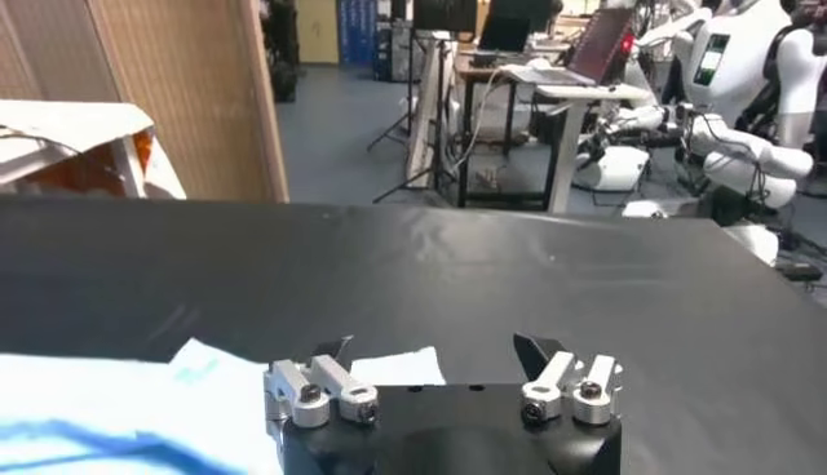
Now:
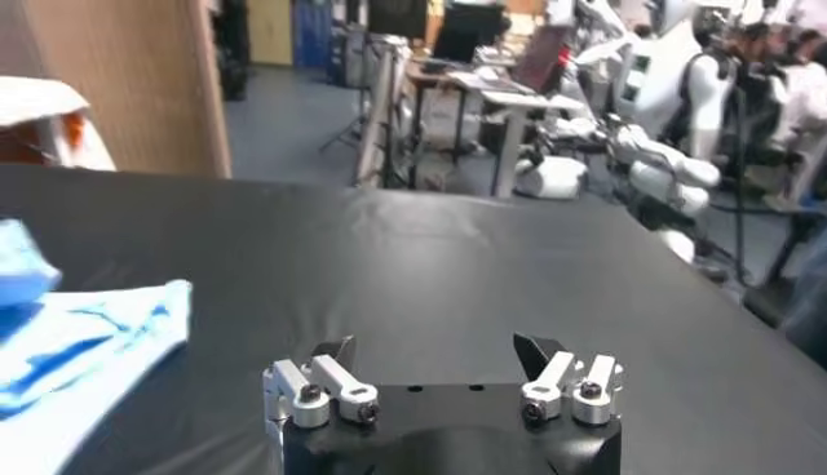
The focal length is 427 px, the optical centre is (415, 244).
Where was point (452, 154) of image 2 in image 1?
[503, 146]
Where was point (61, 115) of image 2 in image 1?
[131, 136]
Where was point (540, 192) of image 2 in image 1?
[598, 185]
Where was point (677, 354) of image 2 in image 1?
[812, 419]
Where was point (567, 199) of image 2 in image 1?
[627, 191]
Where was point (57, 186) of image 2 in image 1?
[126, 217]
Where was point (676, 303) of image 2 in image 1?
[798, 347]
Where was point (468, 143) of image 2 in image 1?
[519, 135]
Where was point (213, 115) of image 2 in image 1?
[267, 120]
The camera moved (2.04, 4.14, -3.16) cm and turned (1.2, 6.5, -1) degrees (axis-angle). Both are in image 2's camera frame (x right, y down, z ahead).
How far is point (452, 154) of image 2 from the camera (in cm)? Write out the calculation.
Same point in image 1: (503, 146)
Lens distortion: small
With the camera's turn undone = (503, 146) rotated by (-1.2, -6.5, 1) degrees = (455, 158)
Shift in y = 158 - 154 = 4 px, too small to triangulate
Depth by eye ≈ 356.0 cm
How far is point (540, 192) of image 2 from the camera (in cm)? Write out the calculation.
Same point in image 1: (598, 185)
Lens distortion: small
With the camera's turn undone = (598, 185) rotated by (-1.2, -6.5, 1) degrees = (544, 199)
Shift in y = 199 - 192 = 7 px, too small to triangulate
Depth by eye ≈ 280.3 cm
